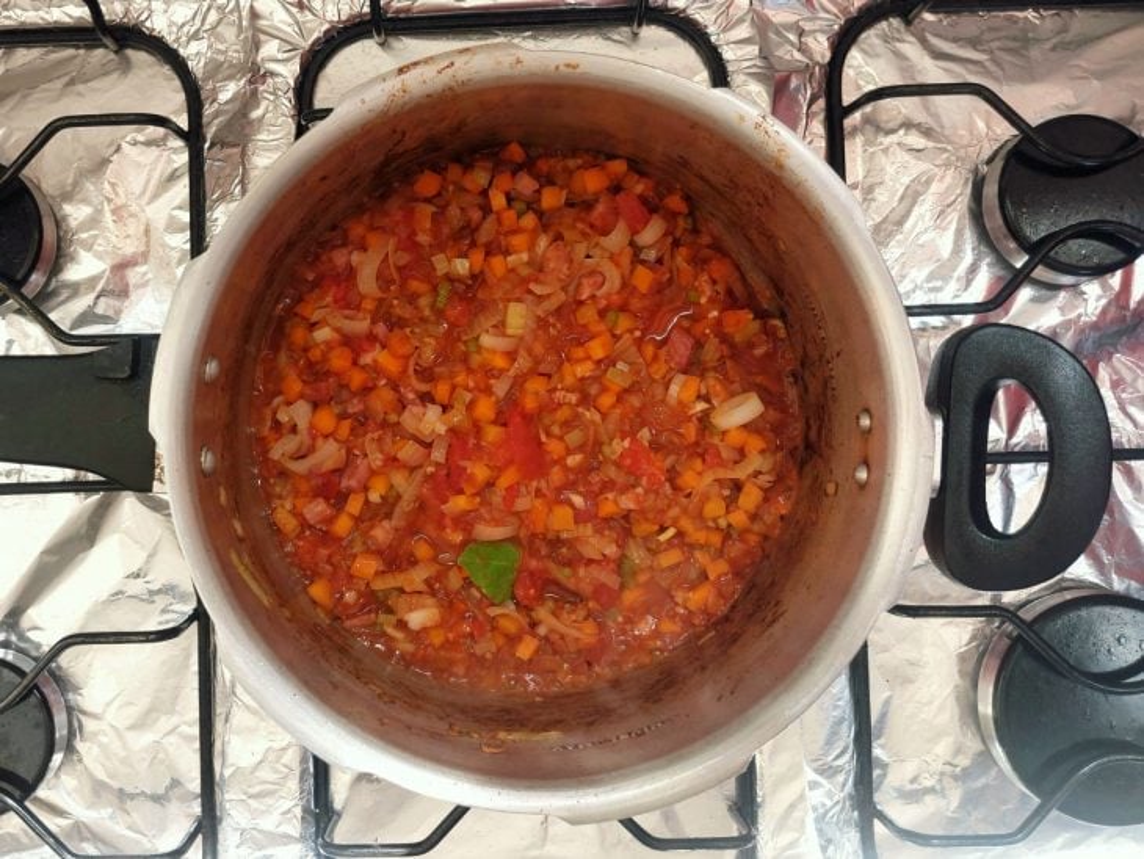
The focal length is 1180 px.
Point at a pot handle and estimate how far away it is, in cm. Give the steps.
Position in the image: (966, 456)
Opposite edges: (1016, 328), (1016, 588)
Size in pixels = 588 - 328 = 260 px
Actual size ≈ 8.8 cm
Distance from the camera = focal length × actual size / size in pixels = 1180 × 8.8 / 260 = 39.9 cm
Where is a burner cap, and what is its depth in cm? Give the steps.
Position in the image: (1064, 198)
Opposite edges: (999, 250), (1136, 135)
Size in pixels = √((1136 - 999)² + (250 - 135)²) = 179 px
Actual size ≈ 6.9 cm
Distance from the camera = focal length × actual size / size in pixels = 1180 × 6.9 / 179 = 45.5 cm
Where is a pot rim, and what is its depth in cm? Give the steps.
Position in the image: (760, 715)
Opposite edges: (240, 207), (842, 665)
Size in pixels = √((842 - 240)² + (665 - 207)²) = 756 px
Actual size ≈ 23.3 cm
Distance from the camera = focal length × actual size / size in pixels = 1180 × 23.3 / 756 = 36.4 cm
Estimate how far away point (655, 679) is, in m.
0.436
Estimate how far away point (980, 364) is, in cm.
39.7
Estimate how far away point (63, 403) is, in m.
0.418
